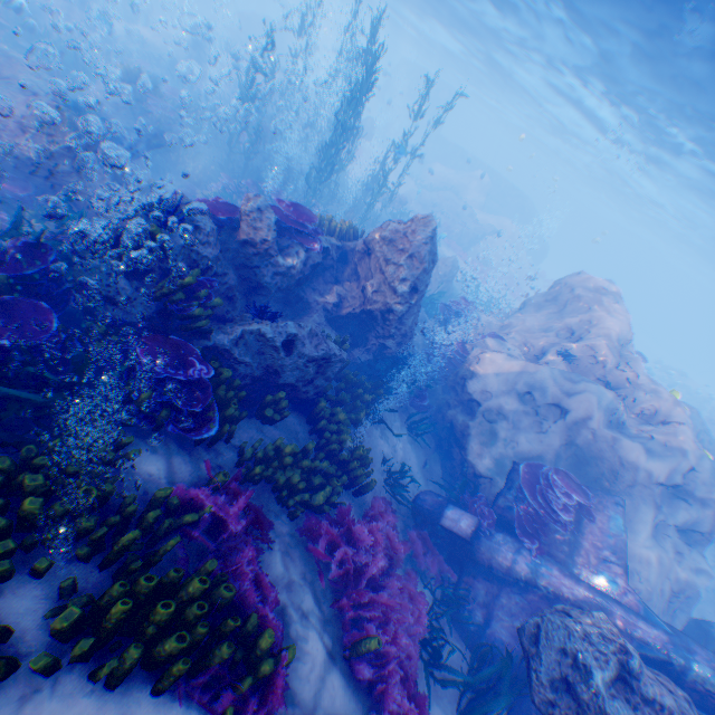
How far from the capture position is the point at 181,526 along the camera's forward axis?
4219mm

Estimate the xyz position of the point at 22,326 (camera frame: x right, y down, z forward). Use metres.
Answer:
(-3.98, -0.37, 4.25)

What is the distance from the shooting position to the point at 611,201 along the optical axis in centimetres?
5584

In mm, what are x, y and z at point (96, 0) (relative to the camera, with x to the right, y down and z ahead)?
(-18140, -24821, 24859)

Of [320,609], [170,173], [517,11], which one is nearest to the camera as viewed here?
[320,609]

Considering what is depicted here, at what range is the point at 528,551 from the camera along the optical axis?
7984 mm

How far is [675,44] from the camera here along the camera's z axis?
501 inches

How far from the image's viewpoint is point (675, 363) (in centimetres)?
6025

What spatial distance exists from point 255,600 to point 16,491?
267 cm

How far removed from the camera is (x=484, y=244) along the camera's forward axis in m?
33.3

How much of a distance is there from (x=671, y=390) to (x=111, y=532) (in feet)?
53.0

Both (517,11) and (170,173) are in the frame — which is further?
(517,11)

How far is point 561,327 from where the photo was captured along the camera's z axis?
13.7 meters

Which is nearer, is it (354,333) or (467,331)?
(354,333)

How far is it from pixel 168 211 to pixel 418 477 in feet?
29.6

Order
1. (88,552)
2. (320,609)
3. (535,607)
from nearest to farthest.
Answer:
(88,552), (320,609), (535,607)

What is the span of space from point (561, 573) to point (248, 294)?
9.04 meters

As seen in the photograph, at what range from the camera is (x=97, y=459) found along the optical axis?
4.23 m

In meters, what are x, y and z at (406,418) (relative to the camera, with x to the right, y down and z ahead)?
(1.50, 1.88, 11.06)

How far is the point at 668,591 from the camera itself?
8742 millimetres

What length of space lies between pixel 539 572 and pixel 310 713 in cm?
580

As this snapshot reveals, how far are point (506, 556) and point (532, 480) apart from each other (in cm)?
191

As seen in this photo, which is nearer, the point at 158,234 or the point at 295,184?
the point at 158,234
